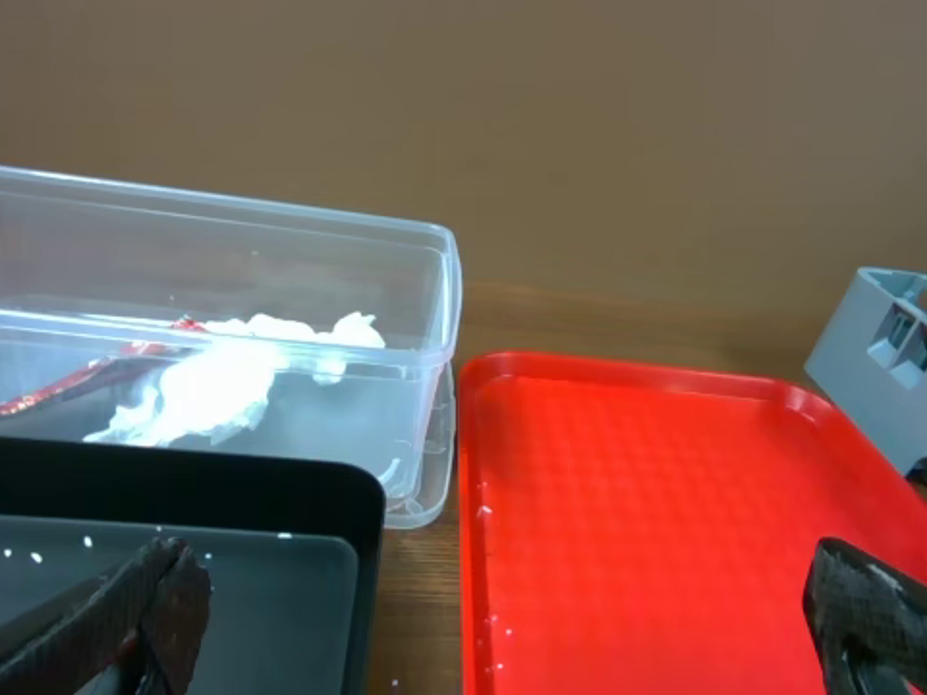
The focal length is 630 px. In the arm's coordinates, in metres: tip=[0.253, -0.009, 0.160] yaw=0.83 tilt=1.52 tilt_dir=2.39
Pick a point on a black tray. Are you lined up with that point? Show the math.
Black tray: at (53, 493)
Where the gripper would land if lowered straight down: below the picture
Offset right in the picture ~ -0.184 m
Offset up in the picture ~ 0.151 m
Picture right, in the arm's axes = (cos(yaw), sin(yaw)) = (cos(0.83), sin(0.83)) = (0.675, 0.738)
Picture up, in the arm's axes = (-sin(yaw), cos(yaw)) = (-0.738, 0.675)
Move = offset right * picture right + offset up * picture up = -0.184 * (0.675, 0.738) + 0.151 * (-0.738, 0.675) = (-0.236, -0.034) m
Goal = tip + move = (0.253, -0.009) + (-0.236, -0.034) = (0.017, -0.043) m
Distance to move = sqrt((-0.236)**2 + (-0.034)**2) = 0.238 m
Lined up (within 0.02 m)? 0.238 >= 0.02, so no
